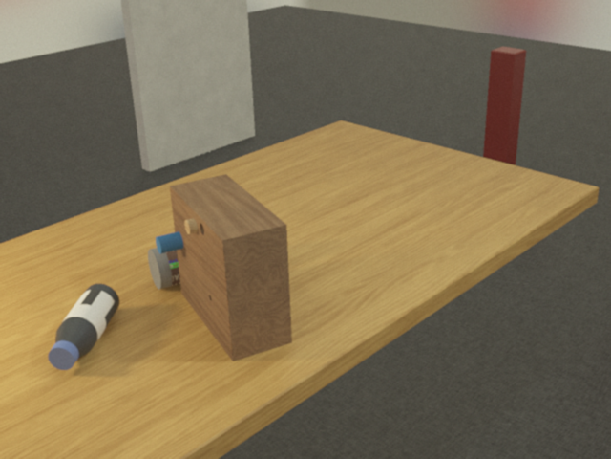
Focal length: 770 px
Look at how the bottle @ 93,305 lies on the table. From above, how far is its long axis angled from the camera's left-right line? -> Roughly 83 degrees.
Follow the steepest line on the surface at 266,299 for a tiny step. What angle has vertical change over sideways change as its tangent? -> Roughly 90 degrees.
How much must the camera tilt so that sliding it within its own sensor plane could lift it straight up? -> Roughly 26 degrees.
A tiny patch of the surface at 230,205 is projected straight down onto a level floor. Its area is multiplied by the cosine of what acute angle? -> Roughly 0 degrees.
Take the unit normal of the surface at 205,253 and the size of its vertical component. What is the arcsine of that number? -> Roughly 0 degrees.
